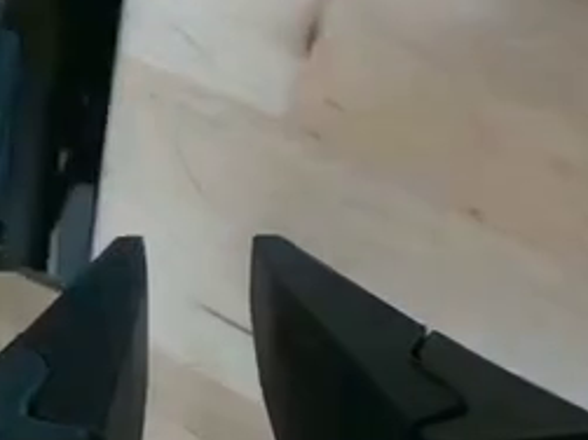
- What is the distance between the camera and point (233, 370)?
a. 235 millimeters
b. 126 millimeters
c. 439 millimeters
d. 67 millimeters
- b. 126 millimeters
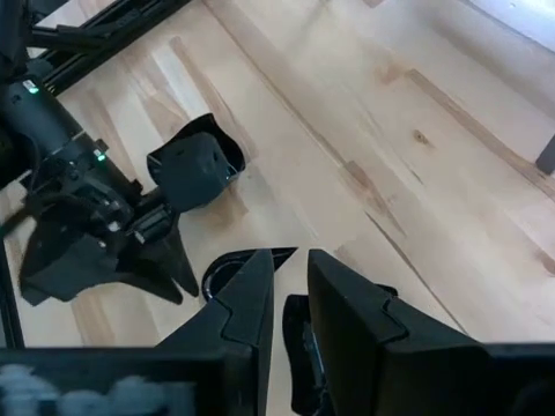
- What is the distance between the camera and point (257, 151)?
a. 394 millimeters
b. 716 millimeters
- a. 394 millimeters
